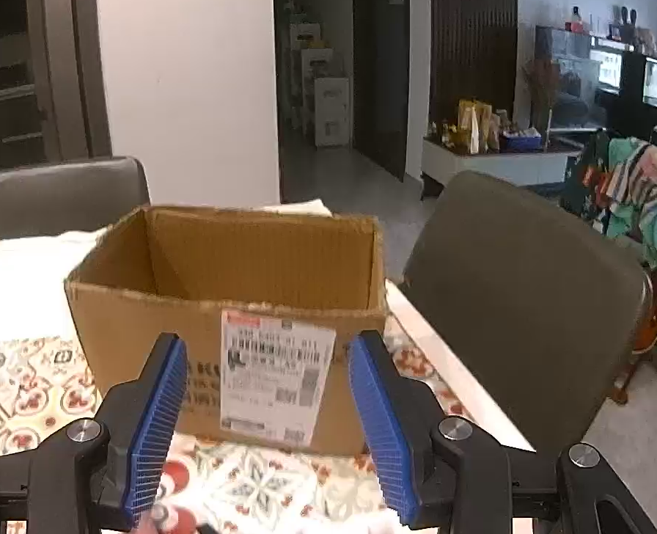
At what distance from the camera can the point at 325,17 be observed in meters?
3.600

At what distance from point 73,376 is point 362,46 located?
133.44 inches

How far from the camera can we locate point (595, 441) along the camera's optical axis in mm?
1147

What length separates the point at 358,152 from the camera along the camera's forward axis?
361.2cm

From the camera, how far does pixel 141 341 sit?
30.2cm

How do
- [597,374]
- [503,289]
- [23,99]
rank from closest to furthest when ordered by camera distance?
[597,374] → [503,289] → [23,99]

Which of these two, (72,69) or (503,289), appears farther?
(72,69)

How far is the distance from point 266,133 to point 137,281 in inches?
48.16

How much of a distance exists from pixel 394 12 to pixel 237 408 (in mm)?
3028

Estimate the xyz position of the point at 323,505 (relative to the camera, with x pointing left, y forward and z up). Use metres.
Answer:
(-0.001, 0.313, -0.182)

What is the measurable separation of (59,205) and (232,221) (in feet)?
1.595

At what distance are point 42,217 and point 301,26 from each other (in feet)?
11.745

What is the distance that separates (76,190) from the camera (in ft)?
2.300

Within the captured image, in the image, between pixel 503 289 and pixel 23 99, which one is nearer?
pixel 503 289

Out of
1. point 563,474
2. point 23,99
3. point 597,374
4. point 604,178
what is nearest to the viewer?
point 563,474

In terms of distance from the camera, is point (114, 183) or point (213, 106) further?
point (213, 106)

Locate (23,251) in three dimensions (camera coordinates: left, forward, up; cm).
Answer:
(49.7, 62.1, 1.6)

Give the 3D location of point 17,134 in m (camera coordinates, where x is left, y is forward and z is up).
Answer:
(2.358, 2.749, 0.981)

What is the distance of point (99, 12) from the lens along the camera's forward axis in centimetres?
113.8

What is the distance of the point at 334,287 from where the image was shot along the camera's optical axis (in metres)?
0.428

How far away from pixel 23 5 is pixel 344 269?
3751mm

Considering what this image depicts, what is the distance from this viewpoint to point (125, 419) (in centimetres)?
8.3

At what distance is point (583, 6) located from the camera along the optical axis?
2.492m
